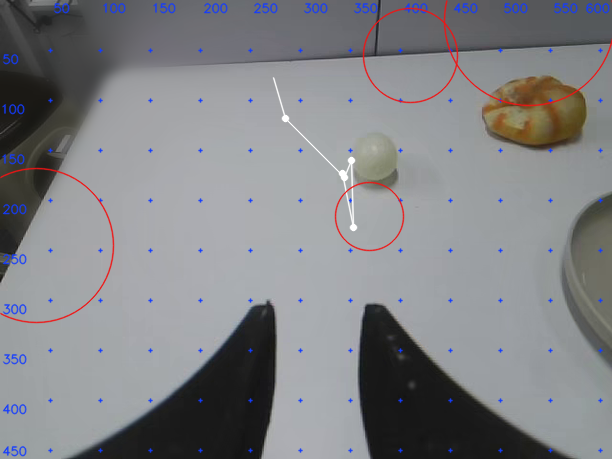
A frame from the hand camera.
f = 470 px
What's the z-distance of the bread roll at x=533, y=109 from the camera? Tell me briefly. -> Seen from the camera, the bread roll at x=533, y=109 lies at a depth of 483 millimetres.
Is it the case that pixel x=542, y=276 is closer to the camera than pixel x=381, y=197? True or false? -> true
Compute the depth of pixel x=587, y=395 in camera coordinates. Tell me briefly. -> The estimated depth of pixel x=587, y=395 from the camera is 322 millimetres.
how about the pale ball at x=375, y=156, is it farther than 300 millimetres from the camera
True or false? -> true
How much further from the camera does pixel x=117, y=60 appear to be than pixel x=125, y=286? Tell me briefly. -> Relative to pixel x=125, y=286, pixel x=117, y=60 is further back by 260 millimetres.
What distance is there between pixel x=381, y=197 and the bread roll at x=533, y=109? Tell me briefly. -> The vector from pixel x=381, y=197 to the bread roll at x=533, y=109 has a length of 182 millimetres.
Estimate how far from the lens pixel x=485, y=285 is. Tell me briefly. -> Pixel x=485, y=285 has a depth from the camera of 387 millimetres.
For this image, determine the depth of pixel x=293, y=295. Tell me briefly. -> The estimated depth of pixel x=293, y=295 from the camera is 391 millimetres.
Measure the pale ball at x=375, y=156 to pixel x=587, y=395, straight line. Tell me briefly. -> As the crow flies, the pale ball at x=375, y=156 to pixel x=587, y=395 is 252 millimetres.
